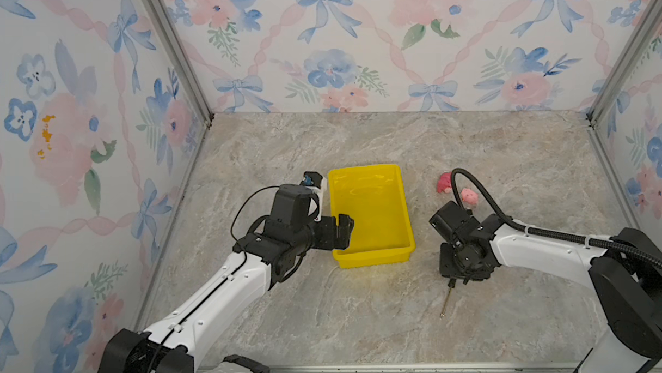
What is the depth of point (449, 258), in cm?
83.6
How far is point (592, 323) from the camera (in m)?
0.852
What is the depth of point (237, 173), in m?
1.094
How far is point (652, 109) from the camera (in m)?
1.014
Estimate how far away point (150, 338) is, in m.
0.440
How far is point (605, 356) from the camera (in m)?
0.578
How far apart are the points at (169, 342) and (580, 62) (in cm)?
113.1
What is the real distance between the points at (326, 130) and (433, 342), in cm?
64.2
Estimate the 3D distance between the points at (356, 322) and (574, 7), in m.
0.894
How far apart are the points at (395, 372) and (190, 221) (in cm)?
60.0
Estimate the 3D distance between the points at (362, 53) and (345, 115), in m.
0.210
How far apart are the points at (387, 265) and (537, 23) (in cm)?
70.3
